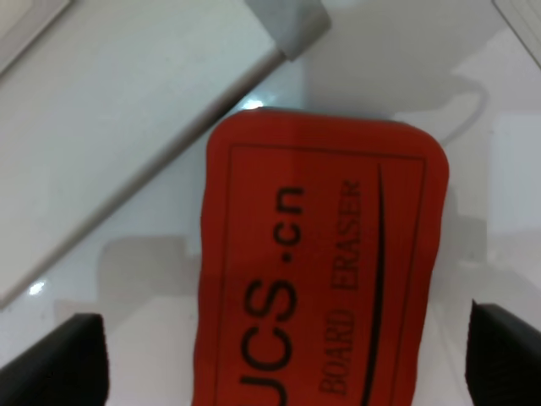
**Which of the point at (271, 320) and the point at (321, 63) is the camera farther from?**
the point at (321, 63)

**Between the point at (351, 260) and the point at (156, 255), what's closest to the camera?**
the point at (351, 260)

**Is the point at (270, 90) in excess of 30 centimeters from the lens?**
nope

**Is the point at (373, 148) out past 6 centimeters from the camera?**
yep

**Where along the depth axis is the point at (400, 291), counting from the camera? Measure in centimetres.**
12.7 centimeters

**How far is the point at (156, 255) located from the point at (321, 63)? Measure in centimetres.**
7.9 centimeters

